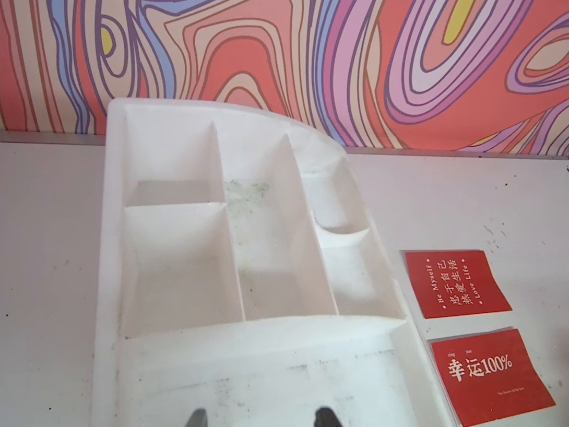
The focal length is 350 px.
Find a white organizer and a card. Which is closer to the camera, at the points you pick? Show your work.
White organizer: pixel (261, 209), depth ≈ 25.0 cm
Card: pixel (453, 281), depth ≈ 51.7 cm
Depths: 25.0 < 51.7
Answer: white organizer
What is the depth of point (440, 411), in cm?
19.2
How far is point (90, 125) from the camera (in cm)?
54.1
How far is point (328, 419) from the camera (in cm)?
8.7
